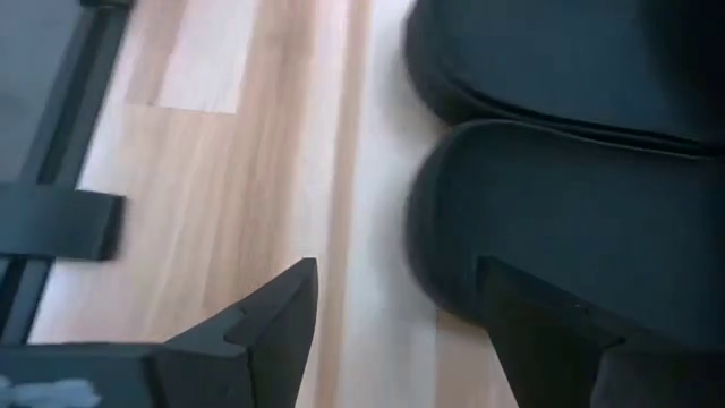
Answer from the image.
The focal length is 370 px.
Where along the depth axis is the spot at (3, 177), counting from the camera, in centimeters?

14.3 cm

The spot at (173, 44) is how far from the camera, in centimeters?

17.1 cm

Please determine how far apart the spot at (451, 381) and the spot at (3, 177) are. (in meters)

0.193 m

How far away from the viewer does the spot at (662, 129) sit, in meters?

0.156 m

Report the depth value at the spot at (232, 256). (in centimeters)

14.6 cm

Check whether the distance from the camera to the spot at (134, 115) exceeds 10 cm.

yes

